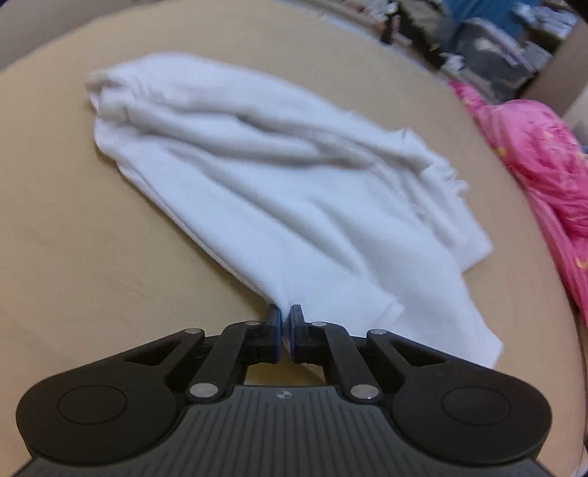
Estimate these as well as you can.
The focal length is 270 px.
Euclidean distance the crumpled white garment located at <279, 176> to pixel <182, 48>	39.0 cm.
relative depth the crumpled white garment located at <279, 176> wrt pixel <196, 253>	4.1 cm.
depth of the tan bed located at <74, 257>	16.7 cm.
pixel <182, 48> distance from viewpoint	39.0 cm.
pixel <473, 79> depth (from camera)	145.5 cm.
sensor-to-pixel <229, 15> distance	60.3 cm.
